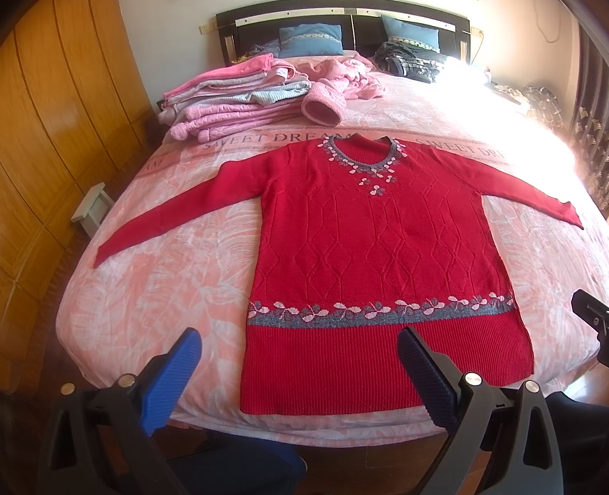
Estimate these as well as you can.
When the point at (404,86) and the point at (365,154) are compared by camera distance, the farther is the point at (404,86).
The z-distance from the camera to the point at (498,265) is 0.30 m.
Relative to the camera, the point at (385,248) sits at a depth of 0.34 m.
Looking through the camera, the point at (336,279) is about 0.32 m away.
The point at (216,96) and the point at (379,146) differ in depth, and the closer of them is the point at (379,146).
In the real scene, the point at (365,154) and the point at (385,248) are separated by 0.27 m, point to point.
